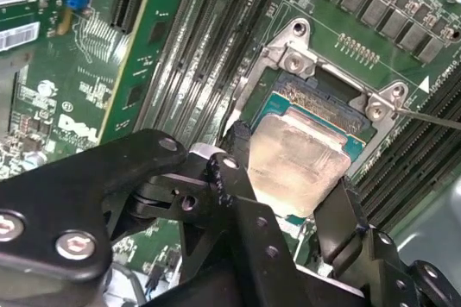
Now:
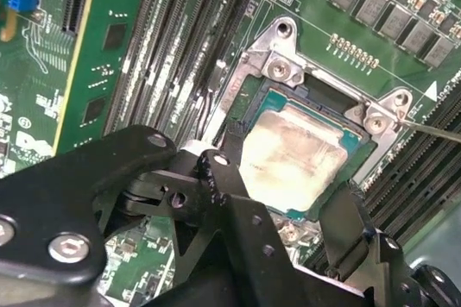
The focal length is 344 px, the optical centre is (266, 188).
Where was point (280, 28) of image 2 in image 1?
[295, 27]
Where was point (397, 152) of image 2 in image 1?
[394, 137]
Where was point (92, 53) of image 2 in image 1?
[140, 46]
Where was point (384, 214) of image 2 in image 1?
[382, 194]
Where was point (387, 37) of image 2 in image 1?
[387, 37]
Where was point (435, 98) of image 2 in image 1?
[428, 90]
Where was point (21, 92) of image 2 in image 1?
[67, 79]
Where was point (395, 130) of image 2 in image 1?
[393, 118]
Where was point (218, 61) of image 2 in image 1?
[242, 55]
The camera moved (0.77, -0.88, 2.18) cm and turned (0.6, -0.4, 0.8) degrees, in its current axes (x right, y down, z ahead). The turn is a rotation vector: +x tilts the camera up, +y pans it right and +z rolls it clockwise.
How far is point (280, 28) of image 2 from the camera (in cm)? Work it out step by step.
In image 1: (295, 27)
Lens distortion: small
Corrected for the turn = (295, 27) rotated by (-0.6, 0.4, -0.8) degrees = (295, 31)
Parallax in x = 295 - 280 = 15 px
Pixels from centre = 295 - 266 = 29 px
Depth = (focal length × move right - pixels from centre × move ahead) / parallax = (344 × 0.77 - 29 × 2.18) / 15 = (264.88 - 63.22) / 15 = 201.66 / 15 = 13.4 cm
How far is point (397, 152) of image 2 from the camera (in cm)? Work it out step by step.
In image 1: (394, 137)
Lens distortion: small
Corrected for the turn = (394, 137) rotated by (-0.6, 0.4, -0.8) degrees = (396, 139)
Parallax in y = 139 - 152 = -13 px
Pixels from centre = 139 - 188 = -49 px
Depth = (focal length × move down - pixels from centre × move ahead) / parallax = (344 × (-0.88) - (-49) × 2.18) / (-13) = (-302.72 - (-106.82)) / (-13) = -195.9 / (-13) = 15.1 cm
